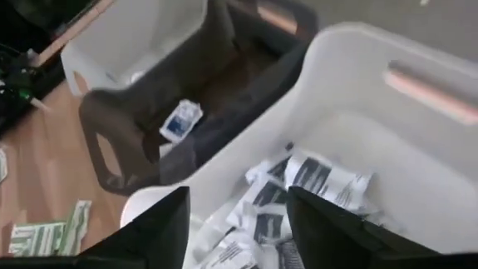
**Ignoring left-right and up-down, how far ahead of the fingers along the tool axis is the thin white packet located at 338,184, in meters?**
0.072 meters ahead.

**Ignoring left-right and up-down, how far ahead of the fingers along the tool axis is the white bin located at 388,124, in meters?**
0.092 meters ahead.

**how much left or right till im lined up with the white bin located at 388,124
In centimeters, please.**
Roughly 11.4 centimeters right.

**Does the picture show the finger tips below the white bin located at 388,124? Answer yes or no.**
Yes.

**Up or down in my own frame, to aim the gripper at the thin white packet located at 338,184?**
The gripper should go down.

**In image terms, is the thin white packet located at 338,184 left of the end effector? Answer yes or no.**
No

